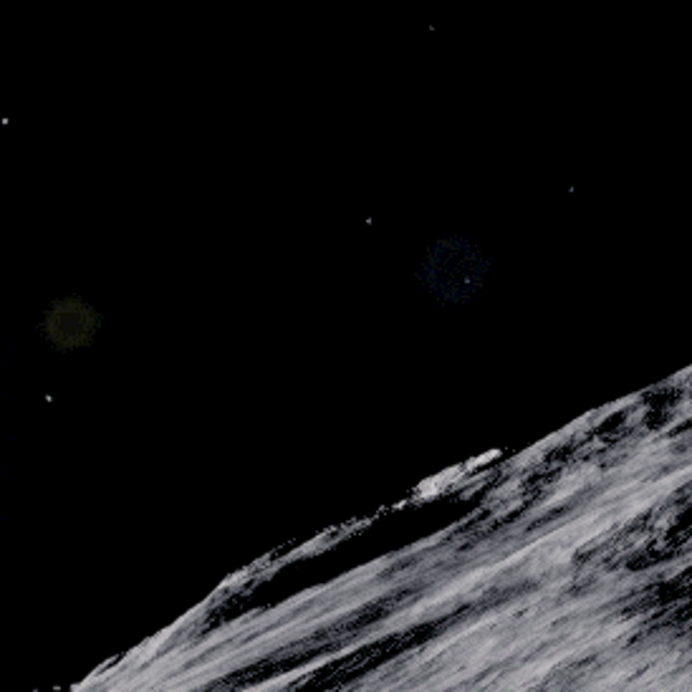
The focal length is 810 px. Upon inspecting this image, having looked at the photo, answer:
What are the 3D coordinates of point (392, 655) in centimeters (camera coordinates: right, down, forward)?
(206, 1695, 4618)

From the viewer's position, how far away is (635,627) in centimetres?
2902

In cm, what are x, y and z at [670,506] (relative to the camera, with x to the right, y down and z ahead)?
(1944, 987, 5425)

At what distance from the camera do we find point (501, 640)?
36.1 meters

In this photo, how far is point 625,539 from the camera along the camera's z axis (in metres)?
51.8

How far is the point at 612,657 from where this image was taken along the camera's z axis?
86.9 ft

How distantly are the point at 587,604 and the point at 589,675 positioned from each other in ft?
36.6

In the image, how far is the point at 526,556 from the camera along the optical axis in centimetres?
6212

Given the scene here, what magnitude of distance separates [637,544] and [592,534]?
814cm

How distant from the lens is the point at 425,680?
34.5 meters

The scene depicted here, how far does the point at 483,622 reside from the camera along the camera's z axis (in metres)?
44.2

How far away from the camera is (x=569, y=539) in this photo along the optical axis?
59969mm

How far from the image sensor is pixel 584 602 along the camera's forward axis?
3733 cm

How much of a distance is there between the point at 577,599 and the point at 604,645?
1093 centimetres

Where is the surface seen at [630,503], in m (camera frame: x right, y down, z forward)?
(20.01, 11.47, 63.56)
